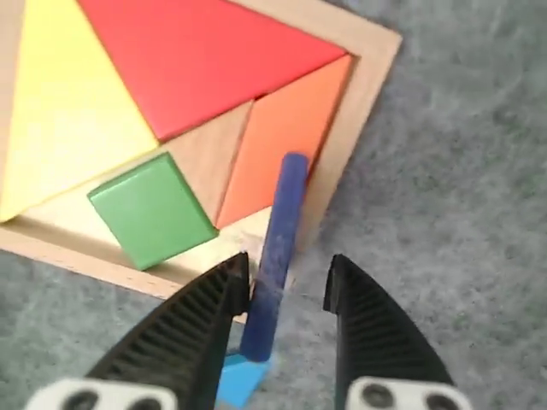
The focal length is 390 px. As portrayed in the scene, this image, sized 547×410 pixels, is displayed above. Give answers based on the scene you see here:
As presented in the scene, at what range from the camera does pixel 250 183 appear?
14.1 cm

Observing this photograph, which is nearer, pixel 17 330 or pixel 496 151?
pixel 496 151

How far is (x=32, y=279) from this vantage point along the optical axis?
0.168m

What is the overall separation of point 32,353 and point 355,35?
7.68 inches

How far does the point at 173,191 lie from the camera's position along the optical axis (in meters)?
0.141

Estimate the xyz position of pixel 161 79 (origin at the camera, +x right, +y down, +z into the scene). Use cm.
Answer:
(-3.5, -3.9, 12.6)

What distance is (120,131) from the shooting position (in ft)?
0.434

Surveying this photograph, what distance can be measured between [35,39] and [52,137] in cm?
3.1

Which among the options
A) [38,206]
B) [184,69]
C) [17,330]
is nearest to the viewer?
[184,69]

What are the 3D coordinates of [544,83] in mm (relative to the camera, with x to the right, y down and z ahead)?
(95, -40, 133)

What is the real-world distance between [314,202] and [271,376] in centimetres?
9.3

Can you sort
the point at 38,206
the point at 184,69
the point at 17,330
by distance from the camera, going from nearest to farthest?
the point at 184,69 < the point at 38,206 < the point at 17,330

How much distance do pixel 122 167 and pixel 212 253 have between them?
0.048 m

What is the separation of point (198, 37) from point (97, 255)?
3.55 inches

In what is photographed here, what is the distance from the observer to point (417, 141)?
0.465ft

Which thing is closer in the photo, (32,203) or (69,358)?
(32,203)

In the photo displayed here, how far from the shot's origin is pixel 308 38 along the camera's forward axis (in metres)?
0.122

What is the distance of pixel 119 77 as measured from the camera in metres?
0.126

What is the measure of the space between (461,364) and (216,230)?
127mm

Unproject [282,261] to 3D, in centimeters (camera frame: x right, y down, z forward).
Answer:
(0.4, 2.0, 12.5)

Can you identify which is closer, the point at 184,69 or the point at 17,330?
the point at 184,69

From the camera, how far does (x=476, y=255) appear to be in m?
0.158

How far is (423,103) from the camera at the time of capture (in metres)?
0.137
